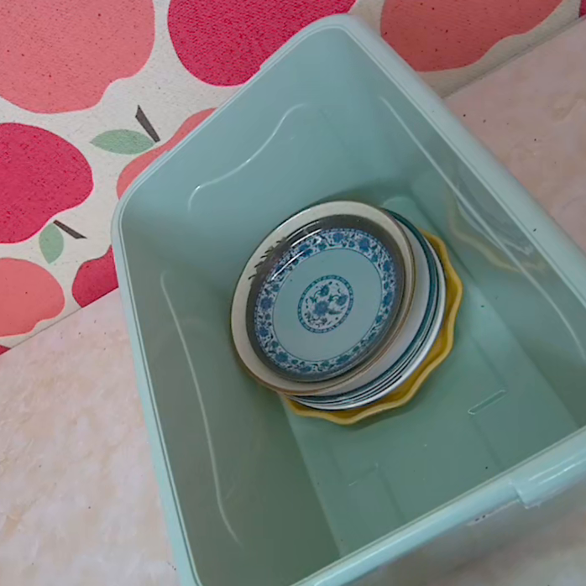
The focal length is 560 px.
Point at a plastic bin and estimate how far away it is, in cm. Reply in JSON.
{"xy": [299, 503], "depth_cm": 45.7}
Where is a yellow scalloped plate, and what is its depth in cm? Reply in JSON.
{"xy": [400, 398], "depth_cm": 45.8}
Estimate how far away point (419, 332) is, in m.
0.448
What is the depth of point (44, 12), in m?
0.516
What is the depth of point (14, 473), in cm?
75.0
